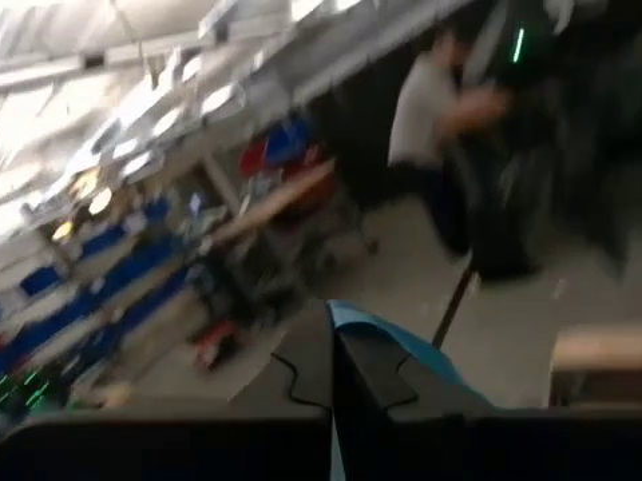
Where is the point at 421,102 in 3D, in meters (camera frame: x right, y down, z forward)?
(0.609, -0.842, 2.678)

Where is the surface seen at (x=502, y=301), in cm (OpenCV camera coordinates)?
(103.3, 35.0, 253.9)

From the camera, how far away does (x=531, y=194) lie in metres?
2.770

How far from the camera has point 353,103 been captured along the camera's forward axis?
498.7 cm

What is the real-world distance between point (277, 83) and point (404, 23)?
1620 millimetres

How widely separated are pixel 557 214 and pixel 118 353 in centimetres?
425.9

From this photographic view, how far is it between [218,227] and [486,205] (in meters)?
2.327

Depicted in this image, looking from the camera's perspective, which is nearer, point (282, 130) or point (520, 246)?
point (520, 246)

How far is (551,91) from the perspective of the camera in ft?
8.210

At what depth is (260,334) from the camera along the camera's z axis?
3809 millimetres

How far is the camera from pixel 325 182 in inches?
162.64

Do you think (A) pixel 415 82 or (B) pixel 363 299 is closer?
(A) pixel 415 82

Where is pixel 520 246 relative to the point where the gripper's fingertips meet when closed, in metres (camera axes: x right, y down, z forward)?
(1.155, 0.016, 2.477)

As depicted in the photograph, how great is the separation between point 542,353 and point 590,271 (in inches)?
25.87

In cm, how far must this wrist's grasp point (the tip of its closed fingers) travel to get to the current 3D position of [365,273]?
384.9

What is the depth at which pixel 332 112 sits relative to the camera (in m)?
5.089

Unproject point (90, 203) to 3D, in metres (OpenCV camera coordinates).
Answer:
(-2.583, -0.412, 4.675)

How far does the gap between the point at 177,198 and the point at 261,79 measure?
183.9 cm

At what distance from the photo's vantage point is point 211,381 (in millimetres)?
3432

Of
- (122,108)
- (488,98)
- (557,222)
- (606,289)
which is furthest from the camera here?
(122,108)

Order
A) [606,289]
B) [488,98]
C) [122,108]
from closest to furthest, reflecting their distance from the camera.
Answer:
[606,289]
[488,98]
[122,108]

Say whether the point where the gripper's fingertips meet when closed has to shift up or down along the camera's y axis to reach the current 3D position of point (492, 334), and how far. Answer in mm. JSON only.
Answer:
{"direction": "down", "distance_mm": 473}

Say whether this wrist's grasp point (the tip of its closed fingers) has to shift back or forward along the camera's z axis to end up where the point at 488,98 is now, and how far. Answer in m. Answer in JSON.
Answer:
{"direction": "forward", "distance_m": 2.434}

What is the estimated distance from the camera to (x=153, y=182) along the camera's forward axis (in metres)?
4.857

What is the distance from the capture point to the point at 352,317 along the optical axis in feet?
0.307

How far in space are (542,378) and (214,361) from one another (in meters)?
2.707
